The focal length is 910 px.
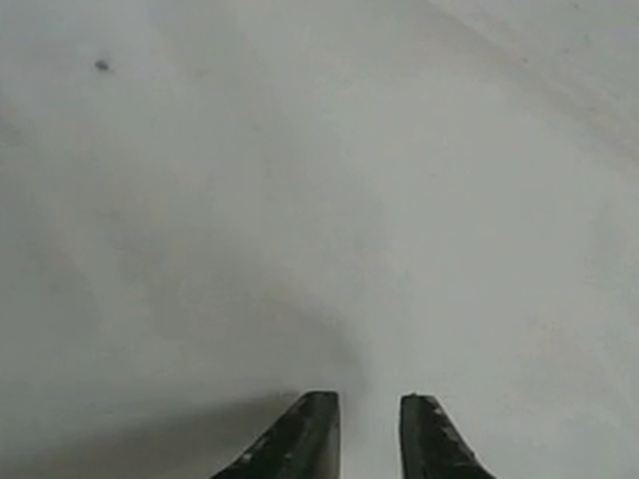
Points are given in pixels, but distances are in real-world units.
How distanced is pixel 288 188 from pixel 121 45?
0.039 meters

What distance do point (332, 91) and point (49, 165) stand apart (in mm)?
54

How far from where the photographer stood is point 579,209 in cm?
21.1

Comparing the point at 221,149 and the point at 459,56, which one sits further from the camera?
the point at 459,56

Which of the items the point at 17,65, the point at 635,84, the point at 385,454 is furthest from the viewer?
the point at 635,84

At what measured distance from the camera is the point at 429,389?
0.631 ft

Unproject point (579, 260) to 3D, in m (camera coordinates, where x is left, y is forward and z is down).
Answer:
(-0.063, 0.213, 0.005)

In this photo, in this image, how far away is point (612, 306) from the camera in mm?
221

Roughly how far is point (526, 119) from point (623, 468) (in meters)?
0.098

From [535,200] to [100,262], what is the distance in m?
0.100

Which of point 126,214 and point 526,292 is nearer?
point 126,214

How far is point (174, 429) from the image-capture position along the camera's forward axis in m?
0.162

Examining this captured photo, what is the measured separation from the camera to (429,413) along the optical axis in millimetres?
127

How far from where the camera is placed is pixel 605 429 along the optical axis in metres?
0.224

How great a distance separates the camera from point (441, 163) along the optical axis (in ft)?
0.615

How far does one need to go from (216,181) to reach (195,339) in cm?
2.8

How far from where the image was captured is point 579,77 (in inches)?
8.11

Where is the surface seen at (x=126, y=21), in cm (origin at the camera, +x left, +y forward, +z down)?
(3.1, 15.1, -3.5)

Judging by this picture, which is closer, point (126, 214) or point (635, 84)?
point (126, 214)

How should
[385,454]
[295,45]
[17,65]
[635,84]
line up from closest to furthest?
[17,65], [295,45], [385,454], [635,84]

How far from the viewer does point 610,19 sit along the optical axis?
0.209 m

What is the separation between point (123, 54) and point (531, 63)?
0.091m

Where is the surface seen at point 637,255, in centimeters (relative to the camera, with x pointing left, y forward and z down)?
(-8.1, 22.3, 0.4)
